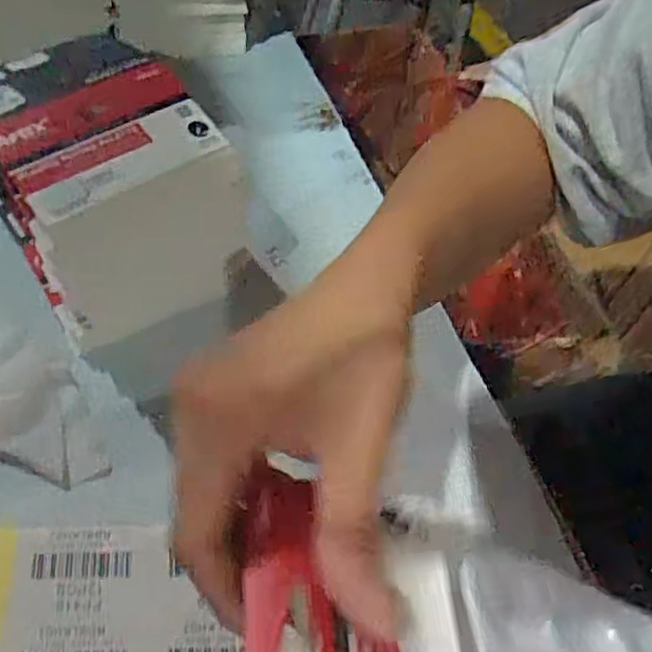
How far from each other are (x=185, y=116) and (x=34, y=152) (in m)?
0.08

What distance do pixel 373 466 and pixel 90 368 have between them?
19.9 centimetres

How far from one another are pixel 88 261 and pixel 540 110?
0.739ft

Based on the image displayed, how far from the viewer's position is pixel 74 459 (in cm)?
31.6

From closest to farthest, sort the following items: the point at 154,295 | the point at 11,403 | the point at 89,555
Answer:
the point at 89,555 → the point at 11,403 → the point at 154,295

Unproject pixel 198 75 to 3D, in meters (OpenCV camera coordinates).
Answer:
(-0.099, -0.191, 0.506)

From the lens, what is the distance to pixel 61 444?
0.32 m

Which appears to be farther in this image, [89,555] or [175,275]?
[175,275]

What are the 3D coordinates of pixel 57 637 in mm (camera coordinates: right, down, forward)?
(-112, 129, 270)

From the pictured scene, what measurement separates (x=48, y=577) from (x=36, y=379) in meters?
0.10

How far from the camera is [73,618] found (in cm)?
27.5

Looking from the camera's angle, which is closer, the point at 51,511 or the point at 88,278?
the point at 51,511

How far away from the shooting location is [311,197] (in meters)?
0.45

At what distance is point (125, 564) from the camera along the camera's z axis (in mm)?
291

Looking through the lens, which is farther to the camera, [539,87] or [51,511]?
[539,87]

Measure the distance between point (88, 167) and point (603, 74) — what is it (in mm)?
225

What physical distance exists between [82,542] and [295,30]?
0.45 meters

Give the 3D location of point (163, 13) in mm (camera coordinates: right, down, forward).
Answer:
(-127, -241, 505)

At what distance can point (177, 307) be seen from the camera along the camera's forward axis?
1.214 feet

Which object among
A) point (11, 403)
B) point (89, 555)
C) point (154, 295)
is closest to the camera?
point (89, 555)

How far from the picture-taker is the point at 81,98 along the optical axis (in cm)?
31.4

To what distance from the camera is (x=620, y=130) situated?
0.31 m

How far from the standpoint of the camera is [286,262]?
42.1cm
